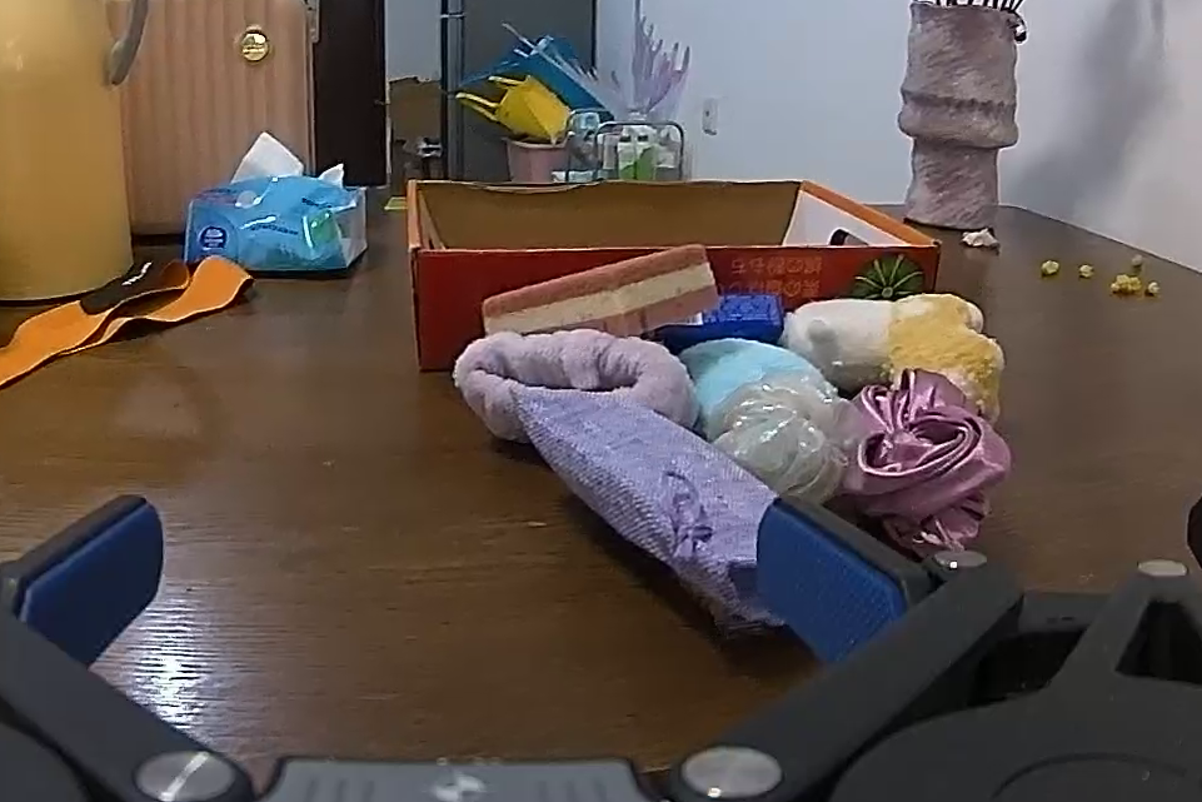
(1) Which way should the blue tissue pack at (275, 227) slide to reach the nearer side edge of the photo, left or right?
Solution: left
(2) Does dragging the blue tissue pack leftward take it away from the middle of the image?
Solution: yes
